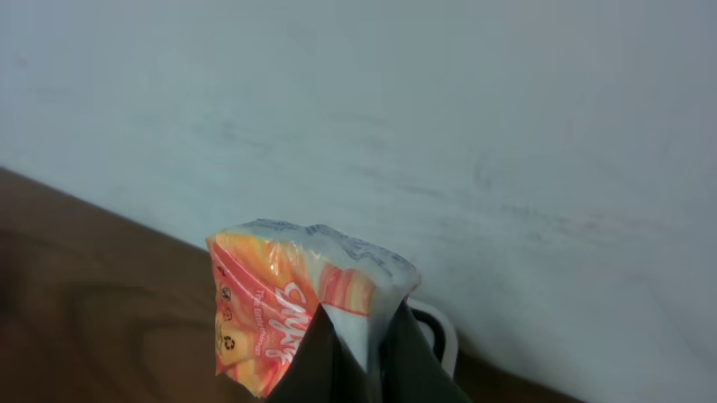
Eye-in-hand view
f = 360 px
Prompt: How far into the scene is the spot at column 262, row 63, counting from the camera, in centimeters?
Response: 26.1

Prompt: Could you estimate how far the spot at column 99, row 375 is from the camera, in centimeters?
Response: 27.5

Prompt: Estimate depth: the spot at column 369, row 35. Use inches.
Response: 8.7

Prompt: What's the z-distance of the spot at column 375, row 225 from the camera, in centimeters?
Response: 28.5

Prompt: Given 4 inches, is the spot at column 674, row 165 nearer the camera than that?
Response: Nope

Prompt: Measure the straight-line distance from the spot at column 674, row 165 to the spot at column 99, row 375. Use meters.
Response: 0.401

